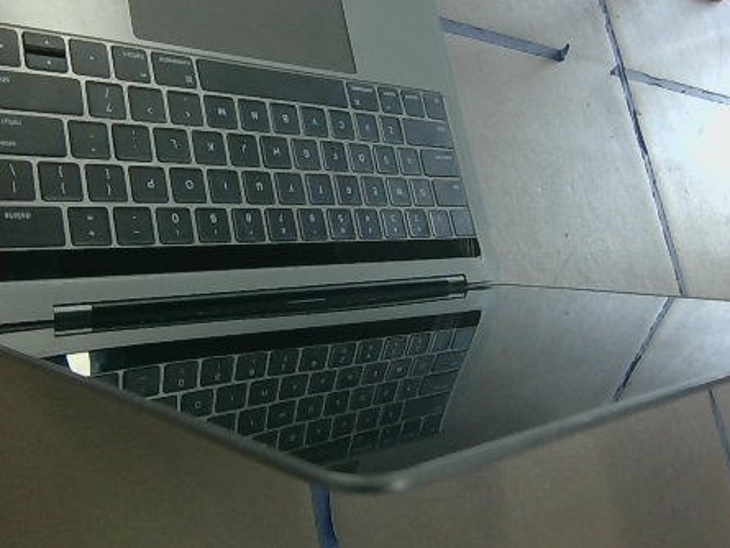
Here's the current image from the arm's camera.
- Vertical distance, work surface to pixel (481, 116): 0 mm
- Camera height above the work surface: 291 mm
